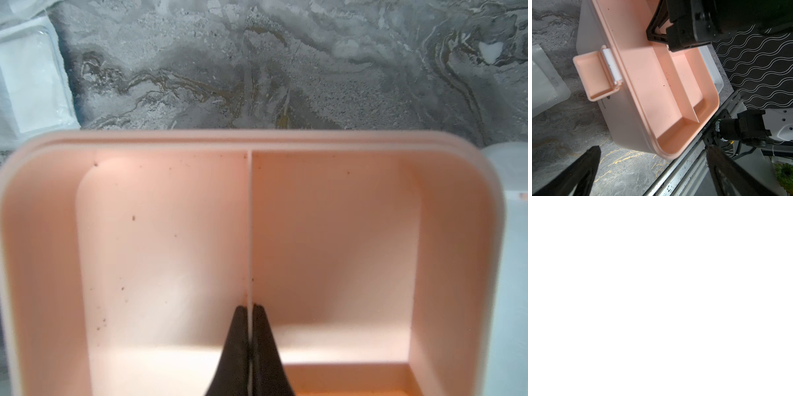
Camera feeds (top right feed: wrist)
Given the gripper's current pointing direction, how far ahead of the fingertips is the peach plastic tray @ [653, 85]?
About 96 mm, forward only.

